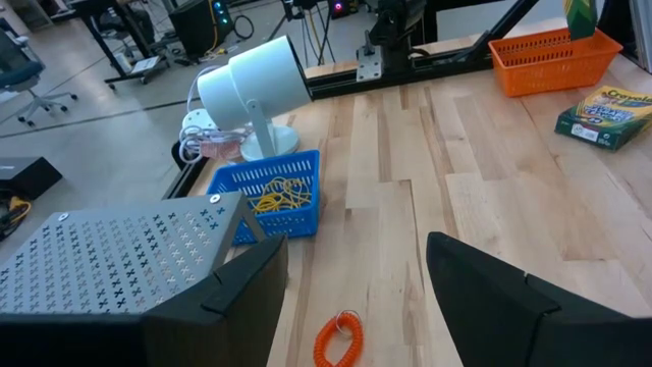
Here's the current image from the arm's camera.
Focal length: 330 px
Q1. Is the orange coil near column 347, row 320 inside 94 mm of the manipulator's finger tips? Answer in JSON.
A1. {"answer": false}

